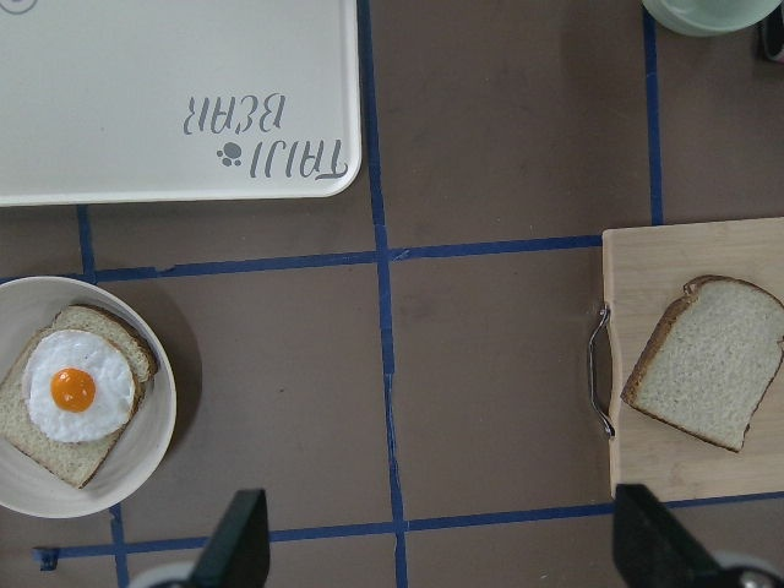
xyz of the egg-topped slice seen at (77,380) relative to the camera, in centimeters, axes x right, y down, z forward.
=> (-25.2, 6.9, 45.2)
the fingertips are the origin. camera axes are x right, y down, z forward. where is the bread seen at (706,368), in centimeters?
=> (24.5, 0.3, 30.9)
